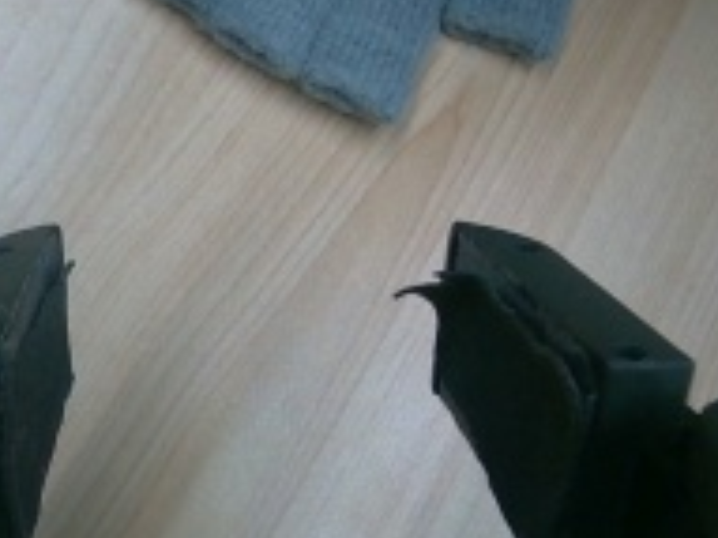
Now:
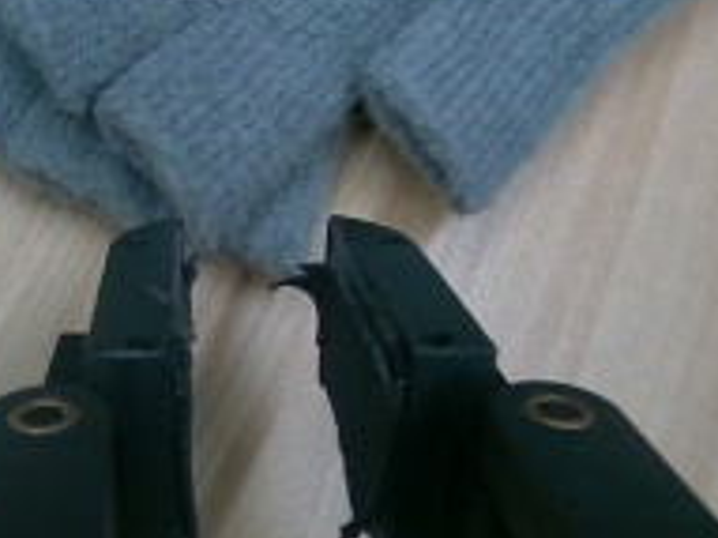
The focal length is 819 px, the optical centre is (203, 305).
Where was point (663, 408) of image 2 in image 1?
[639, 263]
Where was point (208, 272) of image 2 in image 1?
[332, 122]
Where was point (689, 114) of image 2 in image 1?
[678, 75]
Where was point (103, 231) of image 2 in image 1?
[264, 84]
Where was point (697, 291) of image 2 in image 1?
[671, 191]
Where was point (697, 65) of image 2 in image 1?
[687, 44]
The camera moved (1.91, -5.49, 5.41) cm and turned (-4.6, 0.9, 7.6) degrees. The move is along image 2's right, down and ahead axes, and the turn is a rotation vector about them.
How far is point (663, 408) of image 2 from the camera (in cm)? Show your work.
Same point in image 1: (639, 263)
Lens distortion: small
Corrected for the turn = (639, 263) rotated by (4.6, -0.9, -7.6) degrees = (613, 141)
Shift in y = 141 - 408 = -267 px
Pixels from centre = 141 - 305 = -164 px
Depth = (focal length * move down - pixels from centre * move ahead) / shift = (819 * (-5.49) - (-164) * 5.41) / (-267) = (-4496.31 - (-887.24)) / (-267) = -3609.07 / (-267) = 13.5 cm
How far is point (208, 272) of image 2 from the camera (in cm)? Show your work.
Same point in image 1: (332, 122)
Lens distortion: small
Corrected for the turn = (332, 122) rotated by (4.6, -0.9, -7.6) degrees = (291, 37)
Shift in y = 37 - 272 = -235 px
Pixels from centre = 37 - 305 = -268 px
Depth = (focal length * move down - pixels from centre * move ahead) / shift = (819 * (-5.49) - (-268) * 5.41) / (-235) = (-4496.31 - (-1449.88)) / (-235) = -3046.43 / (-235) = 13.0 cm
